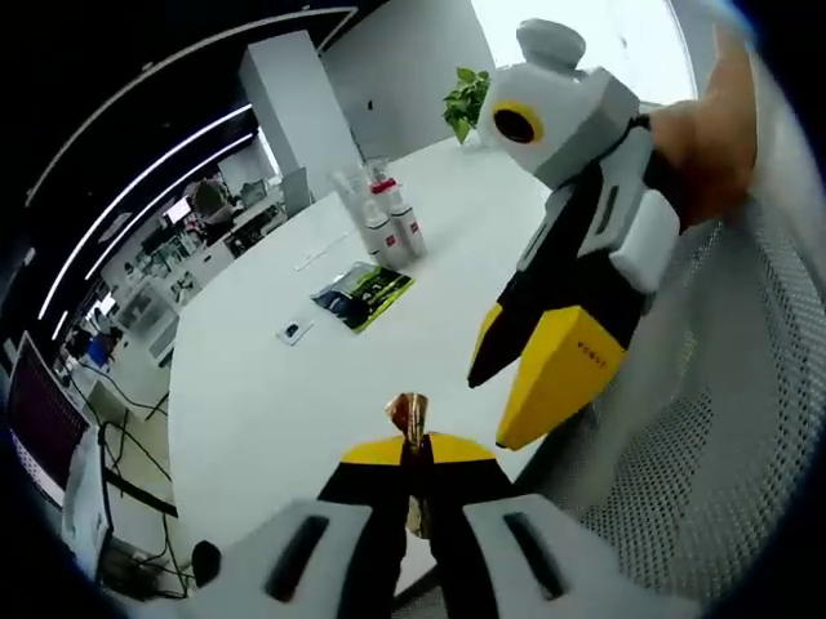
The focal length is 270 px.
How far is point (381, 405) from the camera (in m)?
0.257
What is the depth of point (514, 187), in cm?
55.2
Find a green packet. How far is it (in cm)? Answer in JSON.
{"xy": [368, 289], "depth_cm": 40.3}
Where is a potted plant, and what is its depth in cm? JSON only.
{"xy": [462, 103], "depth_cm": 75.4}
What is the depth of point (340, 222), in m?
0.720
